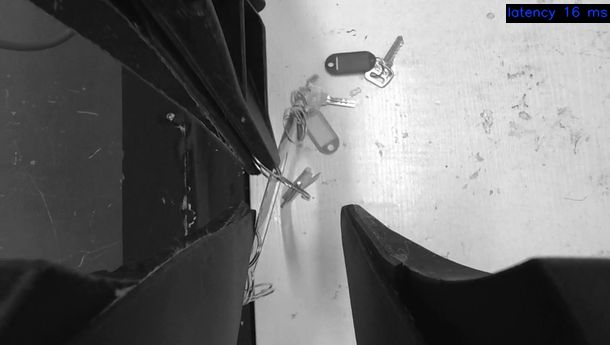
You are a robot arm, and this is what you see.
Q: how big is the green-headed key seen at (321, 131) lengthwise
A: It measures roughly 0.04 m.
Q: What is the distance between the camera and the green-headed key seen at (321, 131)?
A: Estimated at 0.30 m.
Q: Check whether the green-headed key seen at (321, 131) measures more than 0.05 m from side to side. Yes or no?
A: no
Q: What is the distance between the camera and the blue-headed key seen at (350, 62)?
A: Looks like 0.30 m.
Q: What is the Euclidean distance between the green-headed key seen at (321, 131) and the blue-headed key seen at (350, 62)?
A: The distance is about 0.07 m.
